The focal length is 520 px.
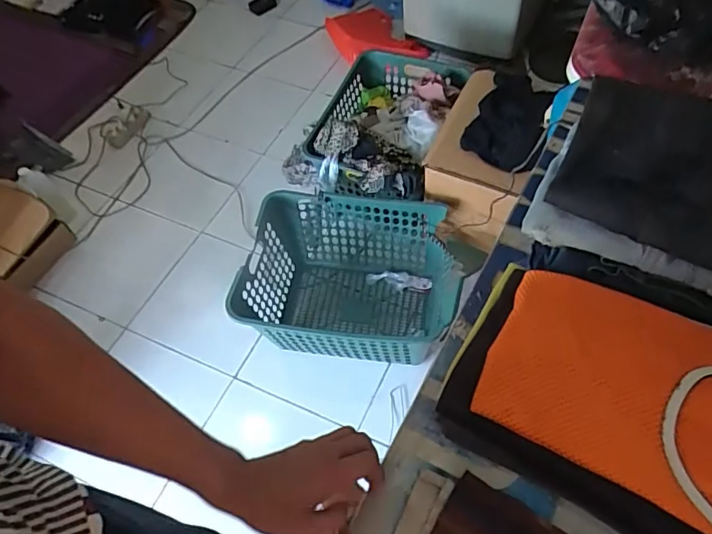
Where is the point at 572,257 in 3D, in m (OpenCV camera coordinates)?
(0.250, -0.011, 0.576)

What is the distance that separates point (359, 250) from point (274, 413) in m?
0.534

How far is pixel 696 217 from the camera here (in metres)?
0.489

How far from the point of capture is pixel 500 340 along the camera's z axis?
0.506 metres

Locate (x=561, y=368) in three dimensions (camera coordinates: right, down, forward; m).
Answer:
(0.199, 0.098, 0.484)

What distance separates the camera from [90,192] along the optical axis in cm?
185.8

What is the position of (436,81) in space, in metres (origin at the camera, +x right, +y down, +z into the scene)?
(0.250, -0.577, 1.582)

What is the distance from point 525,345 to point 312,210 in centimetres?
105.1

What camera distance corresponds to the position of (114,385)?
447 mm

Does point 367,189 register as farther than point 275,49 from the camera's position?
No

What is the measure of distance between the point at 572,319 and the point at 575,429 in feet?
0.352

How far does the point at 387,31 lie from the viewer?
2.364m

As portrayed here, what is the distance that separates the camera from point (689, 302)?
538mm

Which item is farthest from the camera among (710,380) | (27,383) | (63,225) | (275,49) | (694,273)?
(275,49)

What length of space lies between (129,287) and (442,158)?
1.081 metres

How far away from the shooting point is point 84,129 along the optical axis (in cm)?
201.6

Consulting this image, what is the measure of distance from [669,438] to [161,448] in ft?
1.466

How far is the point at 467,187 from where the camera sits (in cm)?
136.2

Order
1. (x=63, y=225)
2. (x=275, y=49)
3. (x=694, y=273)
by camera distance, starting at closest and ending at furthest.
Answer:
(x=694, y=273)
(x=63, y=225)
(x=275, y=49)

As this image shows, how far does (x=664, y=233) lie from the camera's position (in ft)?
1.621

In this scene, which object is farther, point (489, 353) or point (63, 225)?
point (63, 225)

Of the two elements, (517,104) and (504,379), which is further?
(517,104)

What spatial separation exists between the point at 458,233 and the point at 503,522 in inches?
39.09
